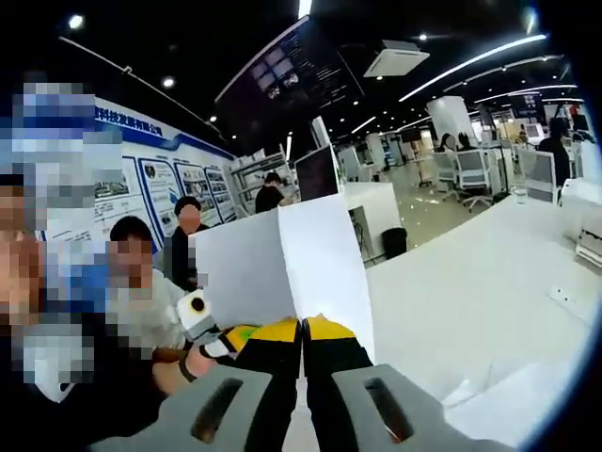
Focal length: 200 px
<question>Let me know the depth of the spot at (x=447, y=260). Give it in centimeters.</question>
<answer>44.1 cm.</answer>
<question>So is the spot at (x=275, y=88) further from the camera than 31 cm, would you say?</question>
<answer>Yep.</answer>
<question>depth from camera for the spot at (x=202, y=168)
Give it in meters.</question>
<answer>3.034 m.</answer>
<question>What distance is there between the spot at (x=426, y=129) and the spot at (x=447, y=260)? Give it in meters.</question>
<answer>6.388 m.</answer>
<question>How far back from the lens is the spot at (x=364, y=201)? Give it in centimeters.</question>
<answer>188.8 cm.</answer>
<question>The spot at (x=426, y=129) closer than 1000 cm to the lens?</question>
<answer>Yep.</answer>
